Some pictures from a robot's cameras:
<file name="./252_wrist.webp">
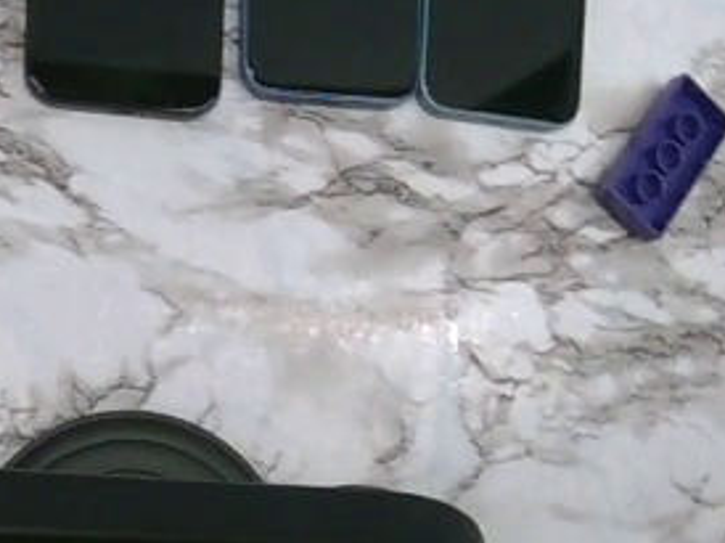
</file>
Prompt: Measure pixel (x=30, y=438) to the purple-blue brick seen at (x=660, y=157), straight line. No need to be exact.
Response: 28cm.

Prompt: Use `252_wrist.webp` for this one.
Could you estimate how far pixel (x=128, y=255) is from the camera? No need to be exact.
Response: 37cm.

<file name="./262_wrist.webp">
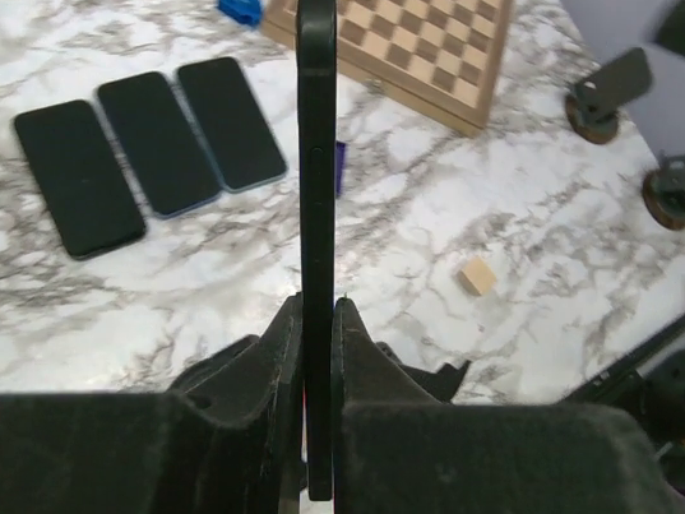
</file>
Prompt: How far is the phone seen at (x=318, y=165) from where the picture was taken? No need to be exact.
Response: 10cm.

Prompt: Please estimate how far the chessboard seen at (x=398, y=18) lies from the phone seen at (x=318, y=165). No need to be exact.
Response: 58cm.

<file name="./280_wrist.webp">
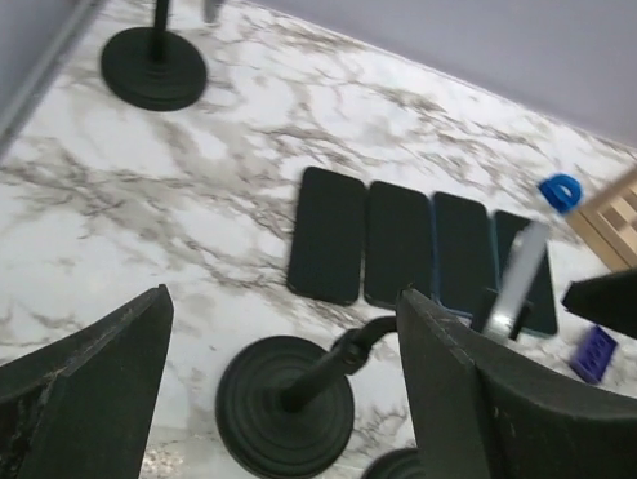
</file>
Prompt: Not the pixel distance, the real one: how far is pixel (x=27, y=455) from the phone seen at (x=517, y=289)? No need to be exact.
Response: 17cm.

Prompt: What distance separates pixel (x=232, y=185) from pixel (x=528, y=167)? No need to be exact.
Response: 40cm.

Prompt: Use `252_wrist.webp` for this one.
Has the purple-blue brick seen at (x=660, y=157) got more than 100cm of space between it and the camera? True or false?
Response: False.

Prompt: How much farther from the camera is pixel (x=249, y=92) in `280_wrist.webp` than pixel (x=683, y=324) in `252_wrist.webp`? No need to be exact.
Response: 10cm.

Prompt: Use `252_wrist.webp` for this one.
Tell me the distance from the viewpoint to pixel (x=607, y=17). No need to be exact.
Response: 47cm.

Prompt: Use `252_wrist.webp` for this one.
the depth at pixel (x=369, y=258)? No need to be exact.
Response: 41cm.

